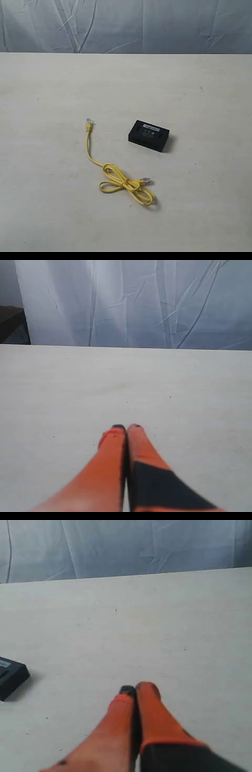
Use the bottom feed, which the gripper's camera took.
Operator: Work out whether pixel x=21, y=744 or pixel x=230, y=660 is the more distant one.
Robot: pixel x=230, y=660
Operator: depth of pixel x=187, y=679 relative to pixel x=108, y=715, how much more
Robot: approximately 10 inches
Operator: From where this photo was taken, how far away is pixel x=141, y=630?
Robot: approximately 18 inches
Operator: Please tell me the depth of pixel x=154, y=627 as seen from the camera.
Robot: approximately 18 inches
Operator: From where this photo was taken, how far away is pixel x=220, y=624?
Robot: approximately 18 inches
